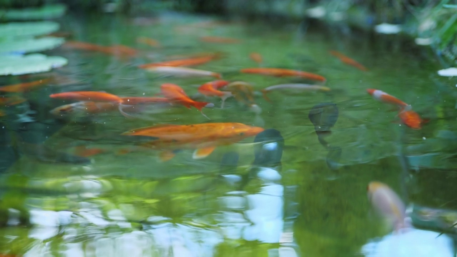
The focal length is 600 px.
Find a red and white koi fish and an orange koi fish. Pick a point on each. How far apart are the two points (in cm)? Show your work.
Red and white koi fish: pixel (387, 204), depth ≈ 165.5 cm
Orange koi fish: pixel (194, 137), depth ≈ 197.2 cm
Difference across the image ≈ 57.6 cm
Depth difference = 197.2 - 165.5 = 31.7 cm
Total distance = √(difference across the image² + depth difference²) = √(57.6² + 31.7²) = 65.7 cm
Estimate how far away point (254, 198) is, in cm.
172.6
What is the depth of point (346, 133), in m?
2.020
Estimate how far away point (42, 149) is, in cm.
196.1
